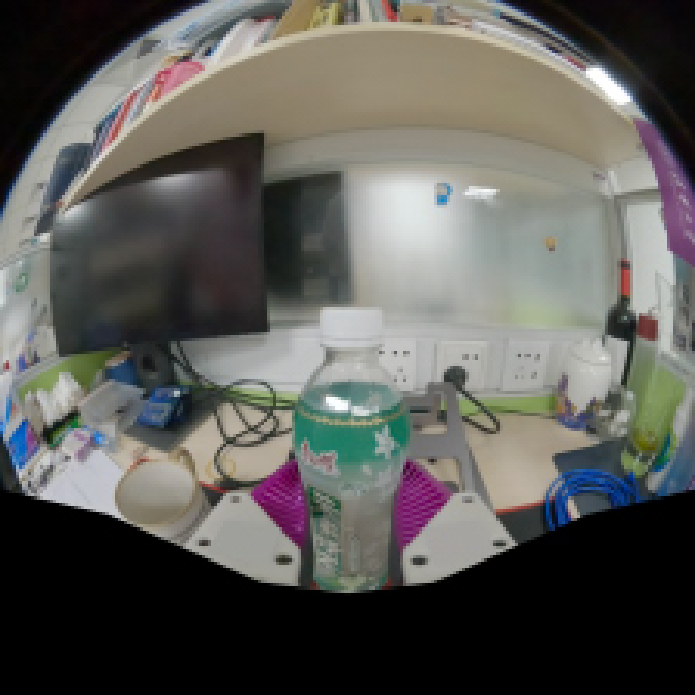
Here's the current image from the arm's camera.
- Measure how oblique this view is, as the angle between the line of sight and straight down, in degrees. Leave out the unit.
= 72
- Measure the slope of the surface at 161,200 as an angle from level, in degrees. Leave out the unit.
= 88
